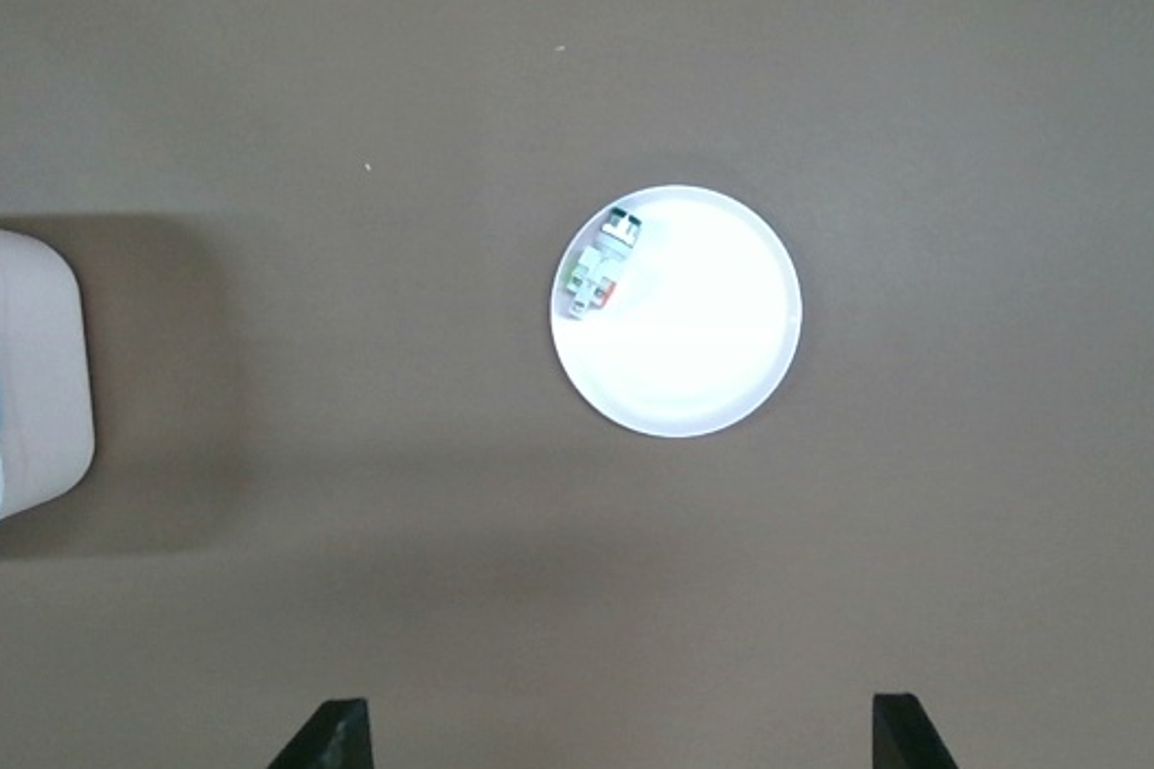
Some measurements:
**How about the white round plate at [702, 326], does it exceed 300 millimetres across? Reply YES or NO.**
NO

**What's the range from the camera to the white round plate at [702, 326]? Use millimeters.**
642

